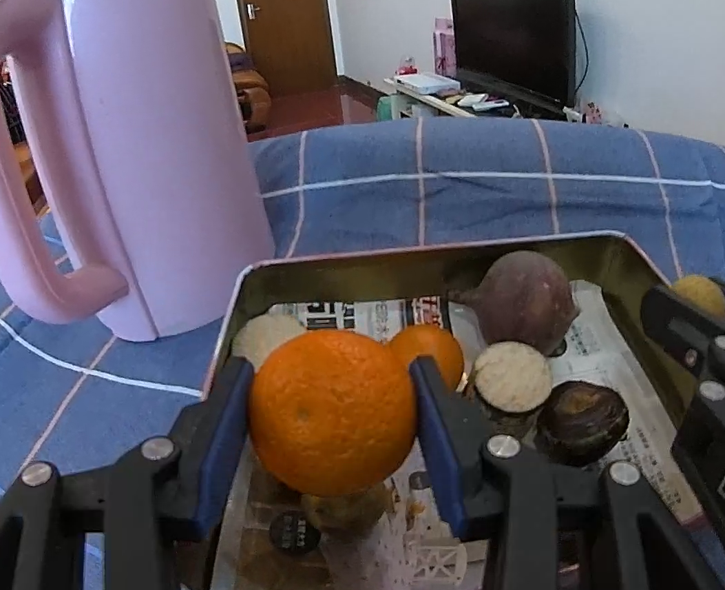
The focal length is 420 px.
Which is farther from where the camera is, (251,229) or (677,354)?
(251,229)

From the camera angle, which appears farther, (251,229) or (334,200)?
(334,200)

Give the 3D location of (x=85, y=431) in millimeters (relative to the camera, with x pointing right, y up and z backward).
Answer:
(-138, -73, -172)

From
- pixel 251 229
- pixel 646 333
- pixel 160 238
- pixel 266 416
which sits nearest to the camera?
pixel 266 416

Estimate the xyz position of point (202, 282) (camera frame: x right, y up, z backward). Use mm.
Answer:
(-89, 6, -224)

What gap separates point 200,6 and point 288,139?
0.15m

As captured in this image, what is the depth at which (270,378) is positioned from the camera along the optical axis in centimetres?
10.3

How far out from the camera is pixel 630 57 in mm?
1051

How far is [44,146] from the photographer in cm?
14.8

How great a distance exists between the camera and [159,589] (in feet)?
0.15

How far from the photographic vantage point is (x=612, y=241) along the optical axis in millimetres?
193

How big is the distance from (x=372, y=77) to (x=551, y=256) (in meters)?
3.50

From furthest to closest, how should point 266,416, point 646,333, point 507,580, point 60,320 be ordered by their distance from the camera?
point 60,320, point 646,333, point 266,416, point 507,580

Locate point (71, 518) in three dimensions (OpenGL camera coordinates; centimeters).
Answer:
(-5.5, -4.5, -5.9)

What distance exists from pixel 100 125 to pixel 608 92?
5.278 ft

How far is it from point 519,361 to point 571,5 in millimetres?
1504

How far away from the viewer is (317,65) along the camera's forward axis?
3.73 m

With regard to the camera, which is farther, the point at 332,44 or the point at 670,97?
the point at 332,44

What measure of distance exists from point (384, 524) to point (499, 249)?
0.13 meters

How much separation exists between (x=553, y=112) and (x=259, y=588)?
1.58 metres

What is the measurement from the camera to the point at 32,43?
0.364 ft

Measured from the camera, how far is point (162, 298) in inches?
8.44

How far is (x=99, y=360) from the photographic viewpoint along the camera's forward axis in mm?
211
